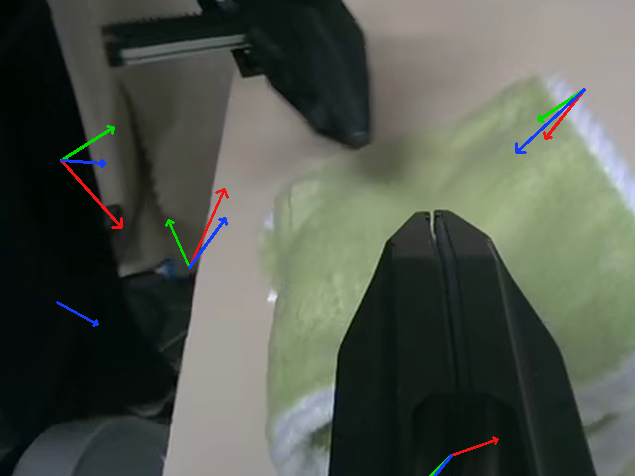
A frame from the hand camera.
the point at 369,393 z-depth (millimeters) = 82
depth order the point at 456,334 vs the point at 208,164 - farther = point at 208,164
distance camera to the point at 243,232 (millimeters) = 287
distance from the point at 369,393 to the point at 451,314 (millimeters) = 17
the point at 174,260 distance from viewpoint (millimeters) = 1307
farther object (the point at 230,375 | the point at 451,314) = point at 230,375
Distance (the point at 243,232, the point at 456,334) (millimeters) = 209
